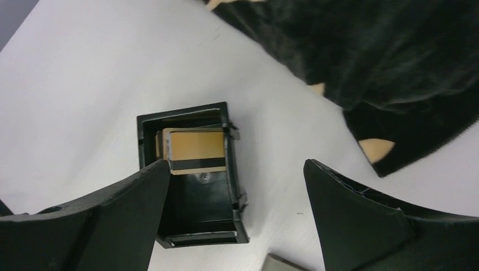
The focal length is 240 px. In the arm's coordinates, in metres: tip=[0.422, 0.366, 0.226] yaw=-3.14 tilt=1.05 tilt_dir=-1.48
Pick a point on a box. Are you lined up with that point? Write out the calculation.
Box: pixel (194, 212)
Spot straight below the gripper: (258, 169)
Gap right in the image ≈ -0.095 m
Gap up in the image ≈ -0.063 m
Image right, in the arm's axes = (cos(yaw), sin(yaw)) = (cos(-3.14), sin(-3.14)) = (-1.000, -0.002)
Image up, in the arm's axes = (-sin(yaw), cos(yaw)) = (0.002, -1.000)
Move = gap right · image right + gap up · image up = -0.095 · (-1.000, -0.002) + (-0.063) · (0.002, -1.000) = (0.095, 0.063) m
Target = tip + move = (0.422, 0.366) + (0.095, 0.063) = (0.517, 0.429) m
Distance to move = √(0.095² + 0.063²) = 0.114 m
Lined up (within 0.02 m)? 0.114 ≥ 0.02, so no
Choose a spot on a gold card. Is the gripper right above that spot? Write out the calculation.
Gold card: pixel (194, 148)
Spot straight below the gripper: (258, 169)
Gap right in the image ≈ -0.081 m
Gap up in the image ≈ 0.027 m
Image right, in the arm's axes = (cos(yaw), sin(yaw)) = (cos(-3.14), sin(-3.14)) = (-1.000, -0.002)
Image up, in the arm's axes = (-sin(yaw), cos(yaw)) = (0.002, -1.000)
Move = gap right · image right + gap up · image up = -0.081 · (-1.000, -0.002) + 0.027 · (0.002, -1.000) = (0.081, -0.027) m
Target = tip + move = (0.422, 0.366) + (0.081, -0.027) = (0.503, 0.339) m
Distance to move = √(0.081² + (-0.027)²) = 0.085 m
Lined up (within 0.02 m)? 0.085 ≥ 0.02, so no
